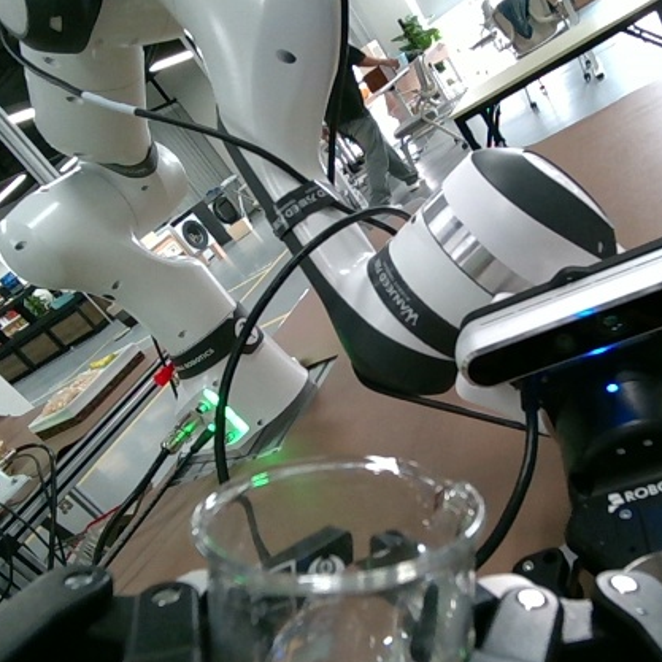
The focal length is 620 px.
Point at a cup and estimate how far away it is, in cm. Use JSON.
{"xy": [343, 559], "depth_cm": 13.5}
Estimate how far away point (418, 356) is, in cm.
33.9
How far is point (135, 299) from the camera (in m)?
0.72
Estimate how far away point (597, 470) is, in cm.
23.9
